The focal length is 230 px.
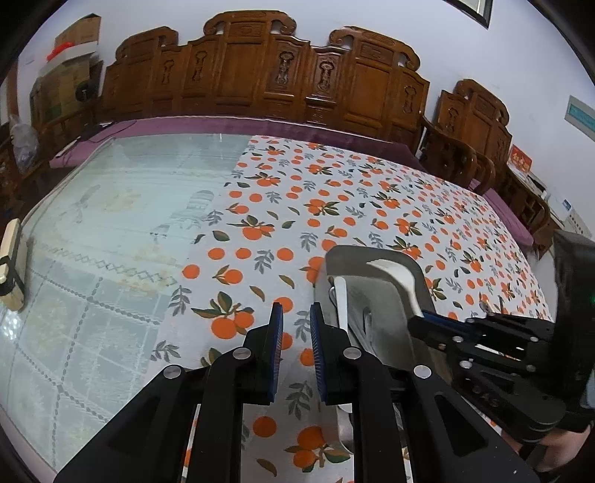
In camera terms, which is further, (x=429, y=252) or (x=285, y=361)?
(x=429, y=252)

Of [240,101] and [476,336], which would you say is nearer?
[476,336]

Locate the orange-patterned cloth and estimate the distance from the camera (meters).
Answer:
[372,193], 0.444 meters

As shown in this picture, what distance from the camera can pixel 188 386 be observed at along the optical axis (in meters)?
0.063

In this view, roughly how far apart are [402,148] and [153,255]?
1237mm

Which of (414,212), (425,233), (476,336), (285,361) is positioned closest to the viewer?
(476,336)

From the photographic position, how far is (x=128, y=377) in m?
0.160

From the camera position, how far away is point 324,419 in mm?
166

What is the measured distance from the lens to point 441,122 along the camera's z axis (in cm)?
100.9

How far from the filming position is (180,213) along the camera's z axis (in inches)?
12.88

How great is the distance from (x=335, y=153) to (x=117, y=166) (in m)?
0.566

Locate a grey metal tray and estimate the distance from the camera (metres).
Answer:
(372, 256), 0.260 metres

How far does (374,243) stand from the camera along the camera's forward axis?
0.341m

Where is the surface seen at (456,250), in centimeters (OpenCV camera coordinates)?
(31.5, -0.4, 37.3)

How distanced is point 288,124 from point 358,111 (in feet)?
1.299

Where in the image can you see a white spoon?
(394, 271)

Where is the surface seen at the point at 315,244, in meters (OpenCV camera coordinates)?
(0.026, -0.012, 0.319)

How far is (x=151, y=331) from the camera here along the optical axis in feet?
0.659

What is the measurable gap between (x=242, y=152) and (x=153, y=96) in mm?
1133

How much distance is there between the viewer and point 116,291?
0.722 feet
